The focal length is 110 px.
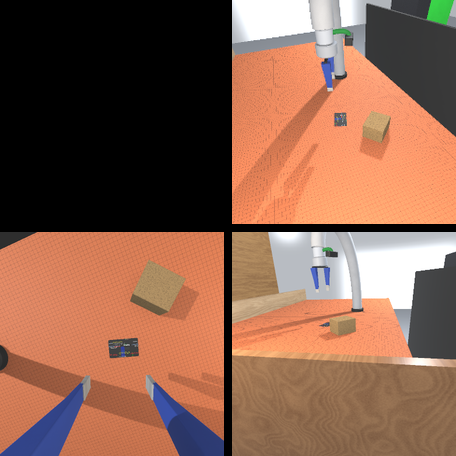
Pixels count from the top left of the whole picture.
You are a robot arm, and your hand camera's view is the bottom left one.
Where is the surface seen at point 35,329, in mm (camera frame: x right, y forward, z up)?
(-222, 332, 44)

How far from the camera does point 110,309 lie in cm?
30.9

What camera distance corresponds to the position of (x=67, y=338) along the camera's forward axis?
0.328 metres

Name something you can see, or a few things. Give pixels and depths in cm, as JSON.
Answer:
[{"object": "card", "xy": [123, 347], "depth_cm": 31.8}, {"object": "box", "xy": [157, 288], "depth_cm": 23.6}]

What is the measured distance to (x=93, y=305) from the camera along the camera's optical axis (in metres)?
0.311

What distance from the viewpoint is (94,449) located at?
1.198ft

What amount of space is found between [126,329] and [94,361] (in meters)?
0.131

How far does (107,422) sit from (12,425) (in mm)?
311

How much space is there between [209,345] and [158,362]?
0.153 meters

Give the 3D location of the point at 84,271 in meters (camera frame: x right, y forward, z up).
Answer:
(-0.072, 0.302, 0.199)

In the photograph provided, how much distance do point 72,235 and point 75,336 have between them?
0.877 feet

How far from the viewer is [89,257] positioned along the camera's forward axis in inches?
11.71

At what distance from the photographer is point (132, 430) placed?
348 millimetres

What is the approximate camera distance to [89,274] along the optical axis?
0.302 meters

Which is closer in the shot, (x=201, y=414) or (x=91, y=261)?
(x=91, y=261)

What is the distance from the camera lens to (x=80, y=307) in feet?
1.031
